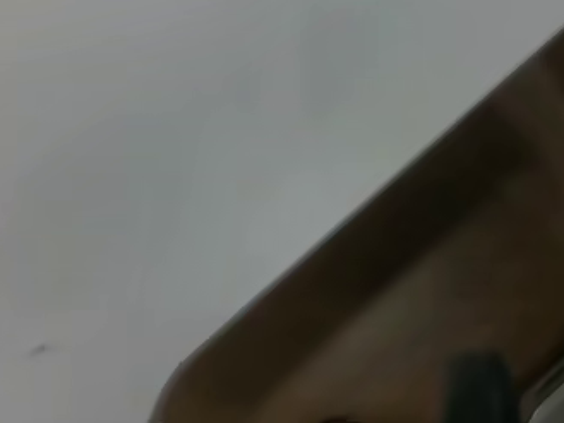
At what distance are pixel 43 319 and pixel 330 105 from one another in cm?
11.8

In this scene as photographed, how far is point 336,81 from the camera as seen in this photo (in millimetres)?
358

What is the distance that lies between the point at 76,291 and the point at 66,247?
1.5cm

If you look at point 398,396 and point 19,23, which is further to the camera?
point 398,396

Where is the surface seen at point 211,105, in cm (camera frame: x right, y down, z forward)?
(-2.4, -3.6, 35.9)

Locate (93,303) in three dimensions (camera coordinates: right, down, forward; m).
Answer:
(-0.062, 0.030, 0.352)

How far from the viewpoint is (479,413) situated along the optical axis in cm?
10.7

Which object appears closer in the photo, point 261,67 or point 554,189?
point 261,67

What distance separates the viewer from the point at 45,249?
0.355 metres

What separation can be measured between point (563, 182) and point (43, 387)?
2.797ft

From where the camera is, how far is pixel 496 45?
1.178 feet

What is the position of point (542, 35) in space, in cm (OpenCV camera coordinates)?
(9.1, -6.2, 36.1)

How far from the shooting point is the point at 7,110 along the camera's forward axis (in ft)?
1.187

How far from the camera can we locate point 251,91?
0.359 metres

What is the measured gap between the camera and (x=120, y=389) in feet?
1.142

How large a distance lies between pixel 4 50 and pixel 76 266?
7.8 cm

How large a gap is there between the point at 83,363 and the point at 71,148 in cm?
7.2

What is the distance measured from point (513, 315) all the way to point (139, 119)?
31.35 inches

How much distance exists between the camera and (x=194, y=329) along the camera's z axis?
0.350 metres

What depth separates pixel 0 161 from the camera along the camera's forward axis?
0.359 m
